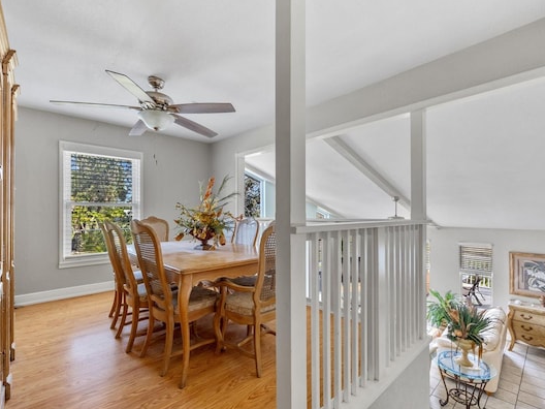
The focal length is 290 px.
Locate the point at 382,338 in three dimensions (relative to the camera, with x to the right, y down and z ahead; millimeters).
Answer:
(682, 825, 1714)

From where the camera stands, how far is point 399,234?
6.37 ft

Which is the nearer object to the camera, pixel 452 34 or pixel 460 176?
pixel 452 34

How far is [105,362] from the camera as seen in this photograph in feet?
7.25

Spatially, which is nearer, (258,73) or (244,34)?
(244,34)

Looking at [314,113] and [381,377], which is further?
[314,113]

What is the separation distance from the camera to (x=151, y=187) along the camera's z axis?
464 cm

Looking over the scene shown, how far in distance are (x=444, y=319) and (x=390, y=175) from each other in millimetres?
2068

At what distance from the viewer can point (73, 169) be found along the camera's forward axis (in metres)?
4.02

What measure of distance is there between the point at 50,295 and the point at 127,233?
1.15 meters

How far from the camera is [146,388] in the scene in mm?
1853

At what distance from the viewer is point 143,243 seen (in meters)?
2.08

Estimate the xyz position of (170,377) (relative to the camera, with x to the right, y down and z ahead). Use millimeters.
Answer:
(-683, 1174, 1968)

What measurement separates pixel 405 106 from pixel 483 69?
0.61 m

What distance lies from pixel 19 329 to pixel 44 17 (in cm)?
274

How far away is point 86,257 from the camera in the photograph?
161 inches

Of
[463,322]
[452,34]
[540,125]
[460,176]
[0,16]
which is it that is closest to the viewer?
[0,16]

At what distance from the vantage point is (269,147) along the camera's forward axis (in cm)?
414

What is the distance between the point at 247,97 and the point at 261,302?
87.1 inches

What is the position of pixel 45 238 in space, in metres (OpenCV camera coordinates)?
(-2.87, 0.43, 3.81)

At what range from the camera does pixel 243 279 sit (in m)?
2.77

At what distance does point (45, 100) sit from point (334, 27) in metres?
3.36

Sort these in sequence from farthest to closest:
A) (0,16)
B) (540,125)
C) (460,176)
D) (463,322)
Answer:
(460,176) > (463,322) > (540,125) > (0,16)
